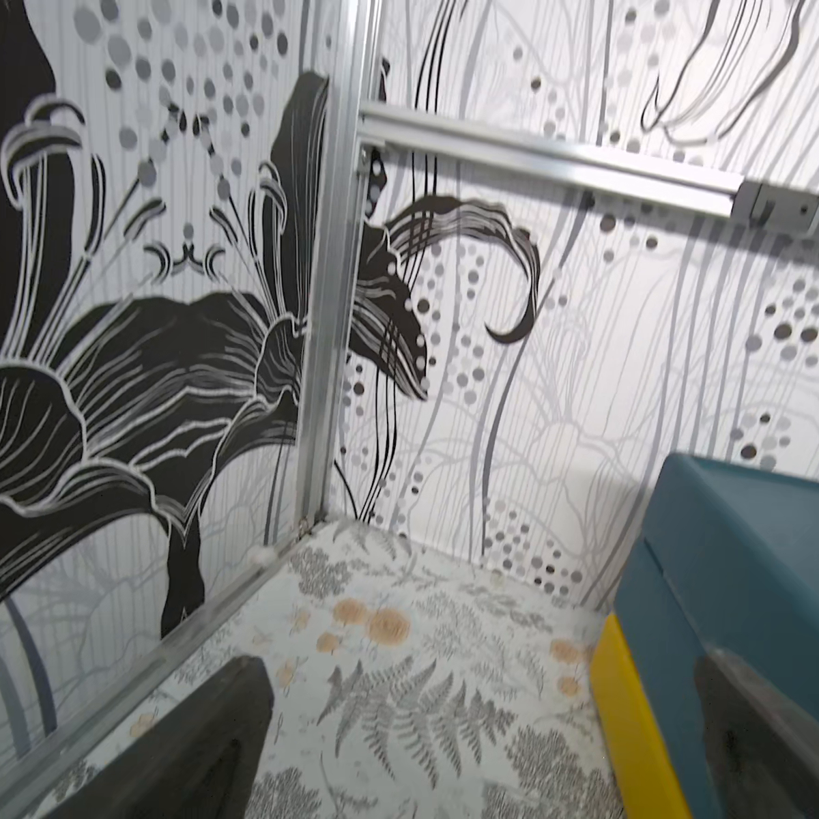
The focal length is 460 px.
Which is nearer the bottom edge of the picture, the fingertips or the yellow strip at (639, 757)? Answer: the yellow strip at (639, 757)
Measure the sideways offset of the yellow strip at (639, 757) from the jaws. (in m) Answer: right 0.11 m
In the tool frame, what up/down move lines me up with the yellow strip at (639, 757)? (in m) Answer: down 0.24 m
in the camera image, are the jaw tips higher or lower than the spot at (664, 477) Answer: lower
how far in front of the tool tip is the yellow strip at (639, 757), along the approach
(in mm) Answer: 112 mm
